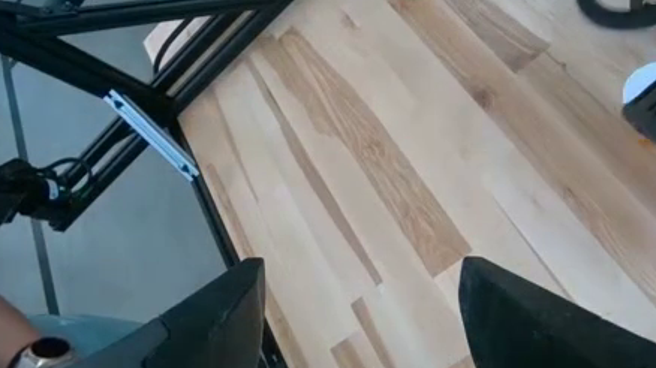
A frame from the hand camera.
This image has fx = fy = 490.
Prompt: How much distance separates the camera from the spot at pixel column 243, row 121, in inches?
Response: 25.2 inches

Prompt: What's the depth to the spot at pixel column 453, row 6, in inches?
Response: 20.7 inches

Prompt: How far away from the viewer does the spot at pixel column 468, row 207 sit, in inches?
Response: 18.2 inches

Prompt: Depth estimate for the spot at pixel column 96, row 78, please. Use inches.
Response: 24.4 inches

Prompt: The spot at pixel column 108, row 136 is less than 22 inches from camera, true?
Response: no

